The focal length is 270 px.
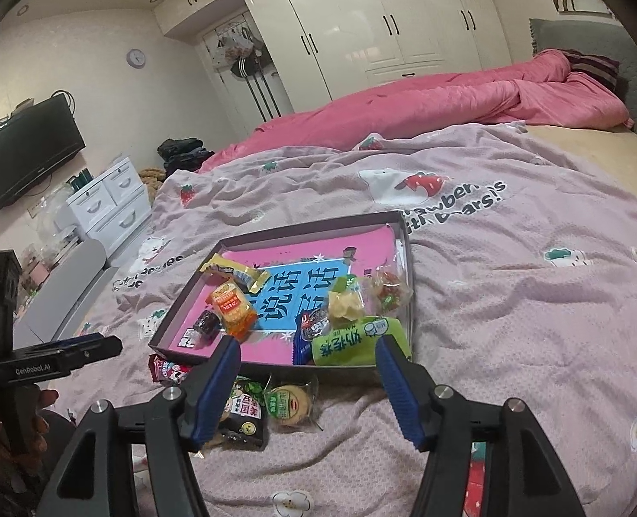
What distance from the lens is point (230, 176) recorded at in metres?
0.672

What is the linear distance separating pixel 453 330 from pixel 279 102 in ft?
11.200

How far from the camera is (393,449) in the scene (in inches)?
5.98

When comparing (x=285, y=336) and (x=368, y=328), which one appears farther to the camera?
(x=285, y=336)

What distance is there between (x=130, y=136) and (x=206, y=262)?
2072 mm

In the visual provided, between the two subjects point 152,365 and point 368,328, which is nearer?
point 368,328

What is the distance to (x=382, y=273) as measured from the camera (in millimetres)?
244

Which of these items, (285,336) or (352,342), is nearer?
(352,342)

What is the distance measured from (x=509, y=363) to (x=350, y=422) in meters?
0.138

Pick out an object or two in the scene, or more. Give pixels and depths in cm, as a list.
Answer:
- round green-labelled biscuit (289, 403): 19.2 cm
- green packet (356, 341): 19.5 cm
- dark packet (244, 419): 18.2 cm

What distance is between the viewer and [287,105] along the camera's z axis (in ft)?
9.498

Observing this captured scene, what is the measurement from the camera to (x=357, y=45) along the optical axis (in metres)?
1.878

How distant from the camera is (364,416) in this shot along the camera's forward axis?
0.595ft

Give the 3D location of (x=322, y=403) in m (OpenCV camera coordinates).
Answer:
(0.004, 0.125, 0.205)

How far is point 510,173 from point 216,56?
3.533 m

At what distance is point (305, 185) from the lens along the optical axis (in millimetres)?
528

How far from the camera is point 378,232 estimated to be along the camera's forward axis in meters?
0.357

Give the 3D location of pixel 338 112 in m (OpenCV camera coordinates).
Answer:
(0.068, -0.477, 0.770)
